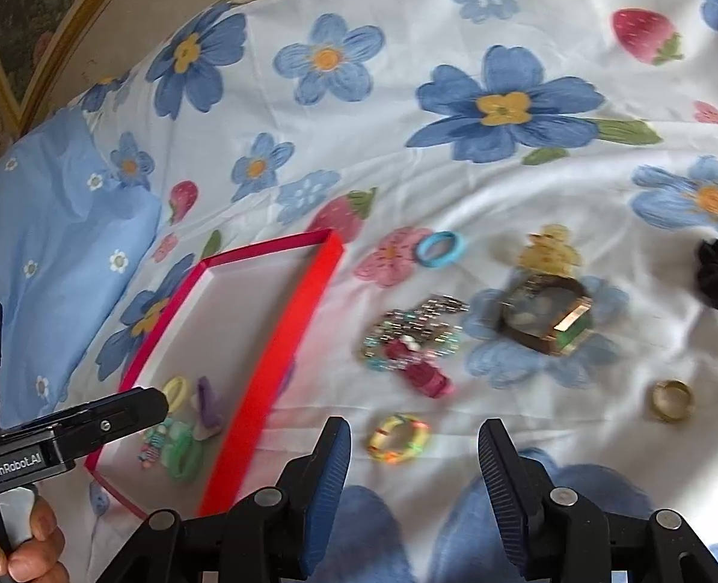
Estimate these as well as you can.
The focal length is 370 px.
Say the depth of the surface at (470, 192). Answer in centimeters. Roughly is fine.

35 centimeters

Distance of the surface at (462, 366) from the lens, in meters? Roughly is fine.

0.22 meters

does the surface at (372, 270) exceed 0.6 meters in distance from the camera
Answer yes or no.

No

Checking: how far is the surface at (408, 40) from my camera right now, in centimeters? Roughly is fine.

49 centimeters

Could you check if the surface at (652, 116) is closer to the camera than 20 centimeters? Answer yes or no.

No

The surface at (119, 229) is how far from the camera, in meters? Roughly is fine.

0.71 meters

